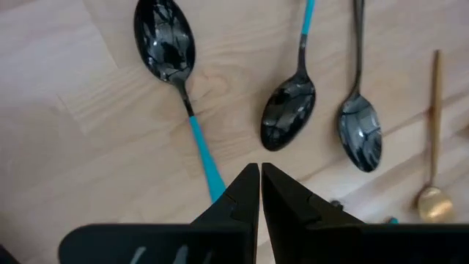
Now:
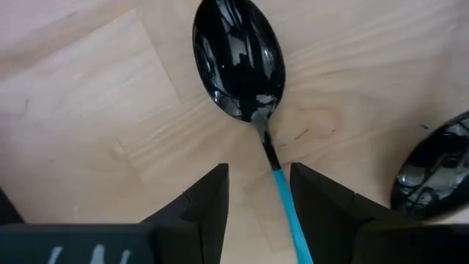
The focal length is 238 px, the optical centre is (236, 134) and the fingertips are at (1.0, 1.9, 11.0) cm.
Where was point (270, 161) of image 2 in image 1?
[188, 112]
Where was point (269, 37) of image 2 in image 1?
[186, 27]
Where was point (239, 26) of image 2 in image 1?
[169, 18]
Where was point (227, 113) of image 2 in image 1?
[156, 77]
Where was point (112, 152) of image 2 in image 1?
[54, 109]
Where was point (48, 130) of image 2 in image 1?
out of view
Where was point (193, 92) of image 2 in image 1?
[128, 60]
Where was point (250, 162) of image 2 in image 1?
[174, 113]
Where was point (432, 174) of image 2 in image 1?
[279, 118]
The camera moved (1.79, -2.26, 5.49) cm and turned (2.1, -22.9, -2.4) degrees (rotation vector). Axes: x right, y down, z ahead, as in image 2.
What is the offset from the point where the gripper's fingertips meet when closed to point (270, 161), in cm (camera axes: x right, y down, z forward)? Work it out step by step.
Match in image 1: (188, 112)
Lens distortion: small
Without the rotation = (188, 112) rotated by (-2.1, 22.9, 2.4) degrees = (285, 121)
Disparity in y = 121 - 161 = -40 px
Pixels from centre = 121 - 134 = -13 px
Depth = (focal length · move down - pixels from centre · move ahead) / disparity = (238 · (-2.26) - (-13) · 5.49) / (-40) = (-537.88 - (-71.37)) / (-40) = -466.51 / (-40) = 11.7 cm
Right of the camera = (x - centre x) · depth / focal length = (270 - 236) · 11.7 / 238 = 1.7 cm
Down from the camera = (y - centre y) · depth / focal length = (161 - 134) · 11.7 / 238 = 1.3 cm
From the fingertips = (right, down, depth) - fingertips = (1.7, 1.3, 11.7) - (1.0, 1.9, 11.0) = (0.7, -0.6, 0.7) cm
Between the fingers? maybe
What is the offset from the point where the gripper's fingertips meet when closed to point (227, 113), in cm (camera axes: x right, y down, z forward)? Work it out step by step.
Match in image 1: (156, 77)
Lens distortion: small
Without the rotation = (156, 77) rotated by (-2.1, 22.9, 2.4) degrees = (256, 88)
Disparity in x = 256 - 227 = 29 px
Pixels from centre = 256 - 236 = 20 px
Depth = (focal length · move right - pixels from centre · move ahead) / disparity = (238 · 1.79 - 20 · 5.49) / 29 = (426.02 - 109.8) / 29 = 316.22 / 29 = 10.9 cm
Right of the camera = (x - centre x) · depth / focal length = (227 - 236) · 10.9 / 238 = -0.4 cm
Down from the camera = (y - centre y) · depth / focal length = (113 - 134) · 10.9 / 238 = -1.0 cm
From the fingertips = (right, down, depth) - fingertips = (-0.4, -1.0, 10.9) - (1.0, 1.9, 11.0) = (-1.4, -2.9, -0.1) cm
Between the fingers? no
